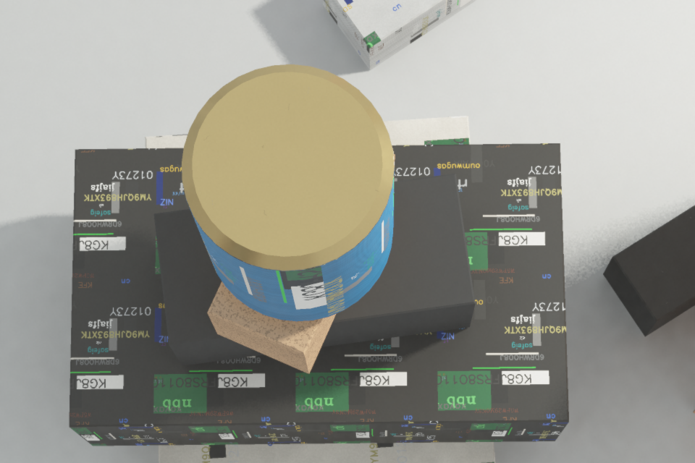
The range from the camera to the can at (x=292, y=190) is 69.7 centimetres.
The straight-line distance between the spot at pixel (x=511, y=414) and the can at (x=292, y=190) is 24.4 centimetres.
Measured from the camera, the spot at pixel (x=129, y=31) is 105.3 centimetres away.
Out of the spot at pixel (x=184, y=187) and the spot at pixel (x=116, y=440), the one further from the camera is the spot at pixel (x=116, y=440).
The estimated distance from the spot at pixel (x=129, y=31) to the spot at pixel (x=426, y=374) is 26.8 centimetres.
Relative to the camera, the spot at pixel (x=335, y=317) sits at a depth of 85.2 centimetres.
The spot at pixel (x=426, y=374) lies at roughly 90.7 centimetres from the camera.
In this image, the depth of the spot at pixel (x=211, y=291) is roughly 85.6 centimetres.
